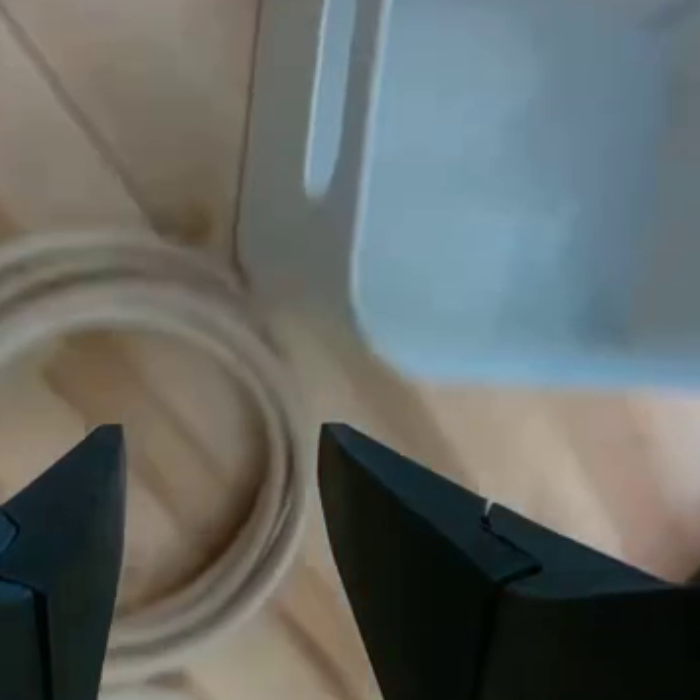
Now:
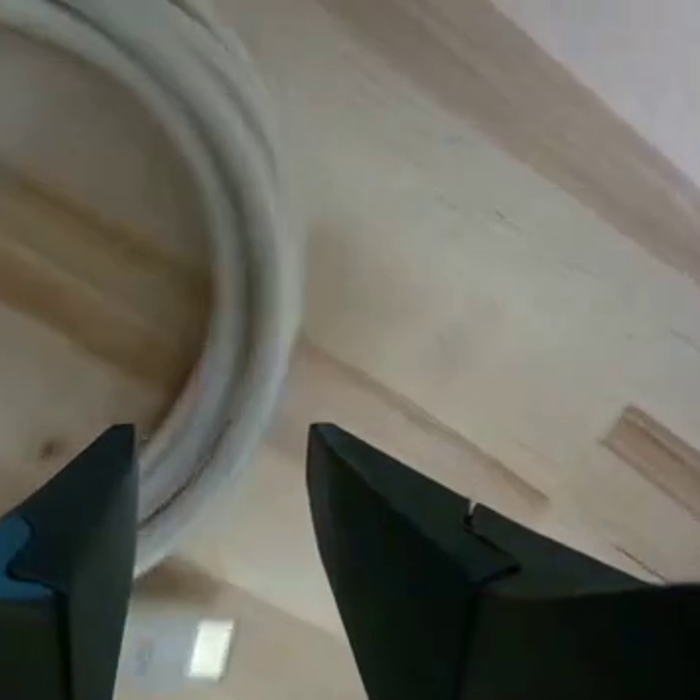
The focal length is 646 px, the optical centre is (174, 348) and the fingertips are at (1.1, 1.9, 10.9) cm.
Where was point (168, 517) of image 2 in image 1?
[186, 640]
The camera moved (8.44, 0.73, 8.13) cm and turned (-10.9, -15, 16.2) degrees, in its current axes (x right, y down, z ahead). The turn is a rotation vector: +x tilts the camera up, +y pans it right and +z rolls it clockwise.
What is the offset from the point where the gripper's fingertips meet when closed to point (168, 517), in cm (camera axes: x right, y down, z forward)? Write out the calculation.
In image 1: (186, 640)
Lens distortion: small
Without the rotation = (186, 640) rotated by (10.9, 15, -16.2) degrees = (417, 476)
Shift in x = 417 - 168 = 249 px
Pixels from centre = 417 - 174 = 243 px
Depth = (focal length · move right - pixels from centre · move ahead) / shift = (646 · 8.44 - 243 · 8.13) / 249 = (5452.24 - 1975.59) / 249 = 3476.65 / 249 = 14.0 cm
Right of the camera = (x - centre x) · depth / focal length = (168 - 174) · 14.0 / 646 = -0.1 cm
Down from the camera = (y - centre y) · depth / focal length = (517 - 348) · 14.0 / 646 = 3.7 cm
From the fingertips = (right, down, depth) - fingertips = (-0.1, 3.7, 14.0) - (1.1, 1.9, 10.9) = (-1.2, 1.8, 3.1) cm
Is that point where the fingertips would close? no
